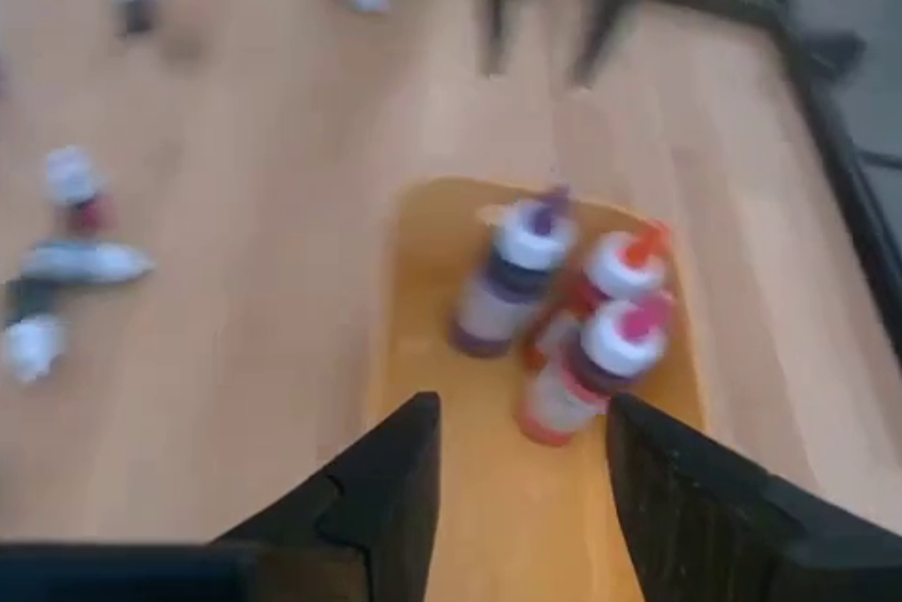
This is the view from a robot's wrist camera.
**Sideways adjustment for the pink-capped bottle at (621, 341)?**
5.4 centimeters right or so.

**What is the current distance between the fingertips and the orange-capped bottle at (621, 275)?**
About 16.6 centimeters.

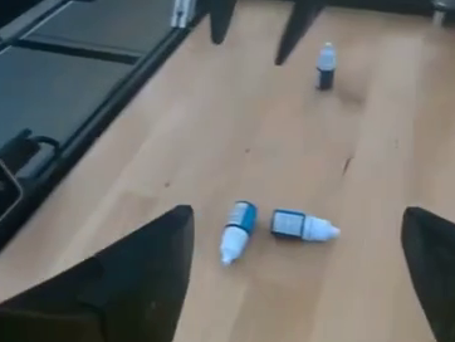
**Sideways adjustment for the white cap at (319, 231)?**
2.8 centimeters right or so.

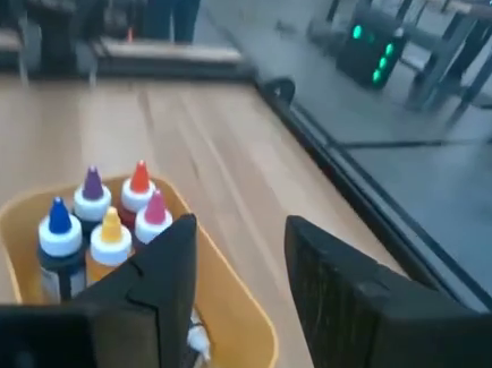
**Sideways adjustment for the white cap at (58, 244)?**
10.9 centimeters left or so.

